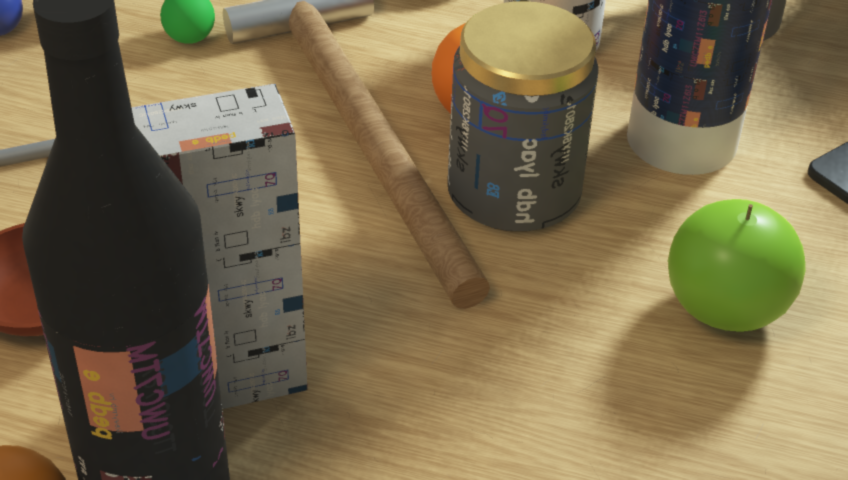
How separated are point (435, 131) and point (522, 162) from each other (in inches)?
5.25

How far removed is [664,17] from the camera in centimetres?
85.9

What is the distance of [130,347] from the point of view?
596mm

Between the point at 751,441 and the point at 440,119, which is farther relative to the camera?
the point at 440,119

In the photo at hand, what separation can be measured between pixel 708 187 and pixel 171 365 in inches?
17.14

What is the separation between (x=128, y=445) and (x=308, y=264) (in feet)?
0.774

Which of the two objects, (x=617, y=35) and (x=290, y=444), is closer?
(x=290, y=444)

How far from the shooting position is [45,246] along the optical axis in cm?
57.2

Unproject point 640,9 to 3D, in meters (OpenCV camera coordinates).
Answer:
(0.168, -0.179, 1.070)

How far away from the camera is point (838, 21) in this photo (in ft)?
3.495

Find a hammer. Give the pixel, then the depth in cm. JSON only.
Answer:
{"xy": [367, 129], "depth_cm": 91.3}

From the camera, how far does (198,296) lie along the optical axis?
61.0 cm

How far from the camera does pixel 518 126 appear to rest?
2.670 feet

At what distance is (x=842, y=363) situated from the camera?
2.632 ft

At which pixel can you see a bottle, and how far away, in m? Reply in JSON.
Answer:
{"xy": [119, 271], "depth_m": 0.569}

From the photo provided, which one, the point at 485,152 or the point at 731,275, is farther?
the point at 485,152

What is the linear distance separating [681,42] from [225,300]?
340mm

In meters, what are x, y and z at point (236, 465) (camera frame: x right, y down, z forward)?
(-0.100, 0.120, 0.736)

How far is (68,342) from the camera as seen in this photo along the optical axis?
1.965 feet
